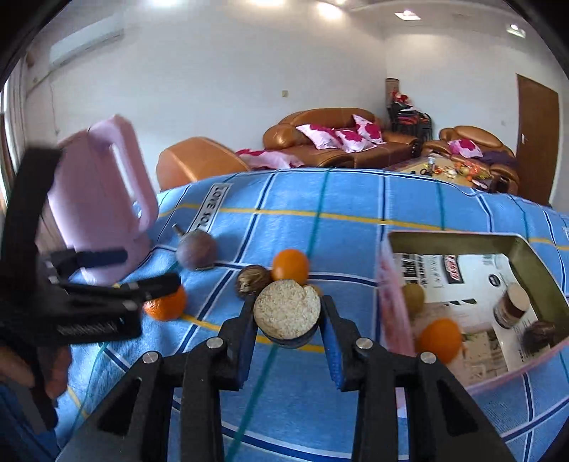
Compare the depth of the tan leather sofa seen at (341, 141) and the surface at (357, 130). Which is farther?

The surface at (357, 130) sits farther back.

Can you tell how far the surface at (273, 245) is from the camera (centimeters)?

That's 24.8 centimeters.

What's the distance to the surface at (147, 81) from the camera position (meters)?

Maybe 1.259 meters.

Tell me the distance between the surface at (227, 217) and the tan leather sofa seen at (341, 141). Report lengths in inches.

Estimated: 84.0 inches.

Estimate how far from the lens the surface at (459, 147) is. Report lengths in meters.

The depth is 2.077 meters.

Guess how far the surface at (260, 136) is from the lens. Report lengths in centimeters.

The camera is 223.6 centimeters from the surface at (260, 136).

